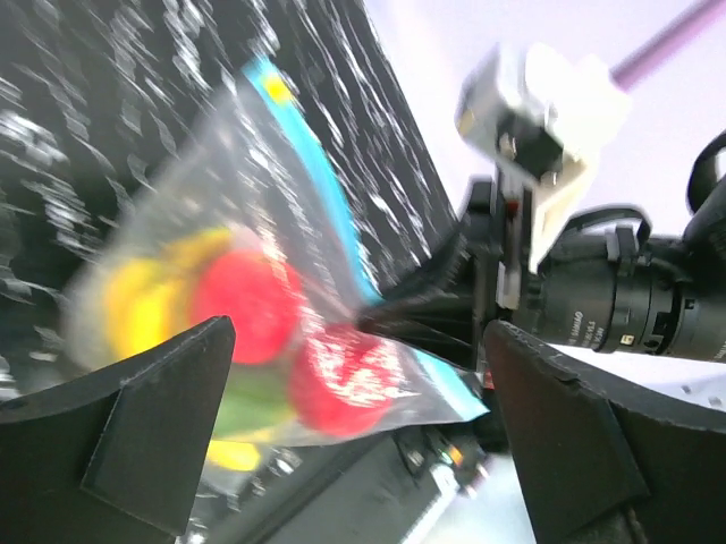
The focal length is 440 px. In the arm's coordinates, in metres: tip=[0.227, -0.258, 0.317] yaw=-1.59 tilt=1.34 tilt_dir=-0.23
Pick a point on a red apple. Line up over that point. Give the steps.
Red apple: pixel (346, 374)
Spot straight below the gripper: (116, 404)
Offset right in the picture: about 0.092 m
Offset up in the picture: about 0.014 m
Picture right, in the arm's axes = (cos(yaw), sin(yaw)) = (cos(-1.59), sin(-1.59)) = (-0.019, -1.000)
Picture up, in the arm's axes = (-sin(yaw), cos(yaw)) = (1.000, -0.019)
Move = offset right * picture right + offset up * picture up = 0.092 * (-0.019, -1.000) + 0.014 * (1.000, -0.019) = (0.012, -0.092) m
Target = tip + move = (0.227, -0.258) + (0.012, -0.092) = (0.239, -0.350) m
Length of the move = sqrt(0.012^2 + (-0.092)^2) = 0.093 m
Lined up before the move (within 0.02 m)? 0.093 >= 0.02, so no
